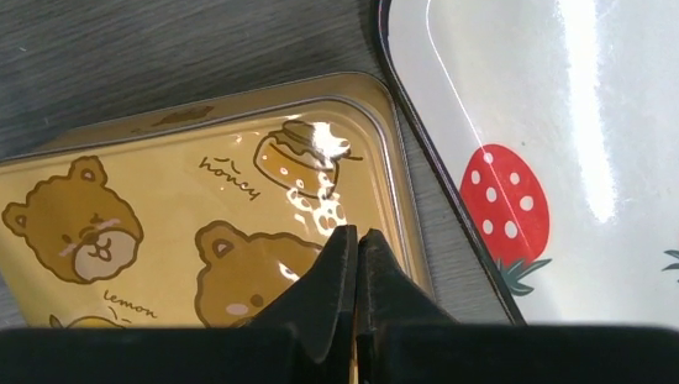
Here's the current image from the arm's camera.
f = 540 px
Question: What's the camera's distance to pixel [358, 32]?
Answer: 23.7 centimeters

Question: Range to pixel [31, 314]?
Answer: 24.4 centimeters

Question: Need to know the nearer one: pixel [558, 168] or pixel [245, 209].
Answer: pixel [245, 209]

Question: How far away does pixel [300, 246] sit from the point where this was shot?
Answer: 21.2 centimeters

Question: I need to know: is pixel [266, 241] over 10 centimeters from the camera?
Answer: yes

